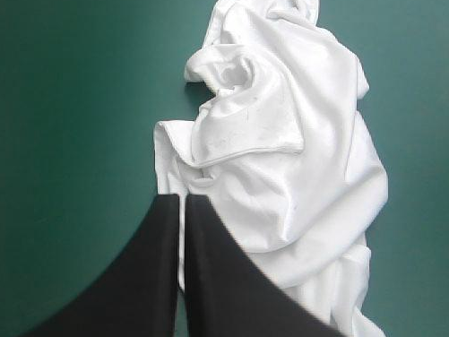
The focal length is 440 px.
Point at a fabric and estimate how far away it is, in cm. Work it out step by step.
Location: (280, 152)
Edge pixels: (155, 151), (375, 149)
Size in pixels = √((375 − 155)² + (151 − 149)²) = 220 px
Physical size ≈ 22.1 cm
Distance = focal length × physical size ÷ size in pixels = 440 × 22.1 ÷ 220 = 44.2 cm
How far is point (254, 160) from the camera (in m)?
0.416
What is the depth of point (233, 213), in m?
0.412
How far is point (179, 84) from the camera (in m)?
0.532
